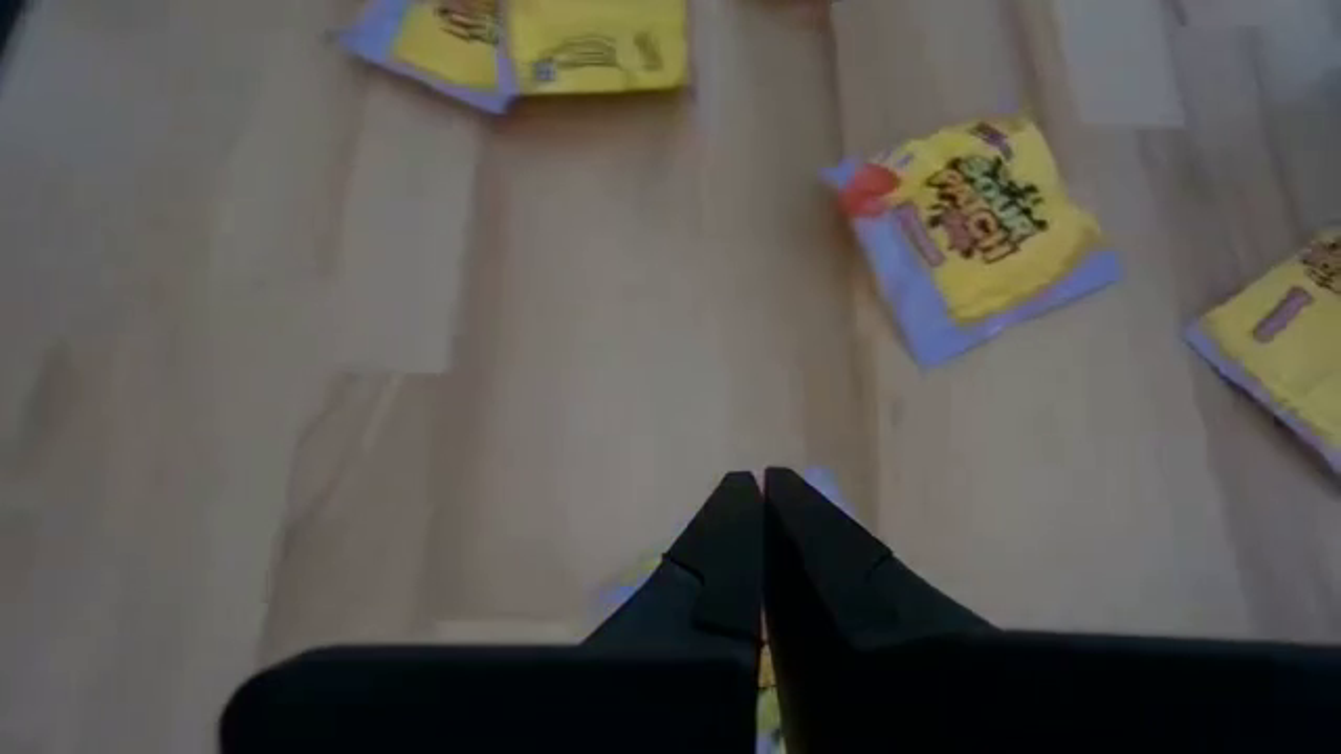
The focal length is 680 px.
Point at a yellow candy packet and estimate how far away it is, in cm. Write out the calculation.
Position in the image: (594, 45)
Edges: (510, 47), (686, 47)
Size in the image = 686 - 510 = 176 px
True size: about 6.6 cm
Depth = focal length * true size / size in the image = 680 * 6.6 / 176 = 25.5 cm
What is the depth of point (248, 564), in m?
0.21
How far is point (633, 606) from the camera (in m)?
0.06
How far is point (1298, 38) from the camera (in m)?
0.28
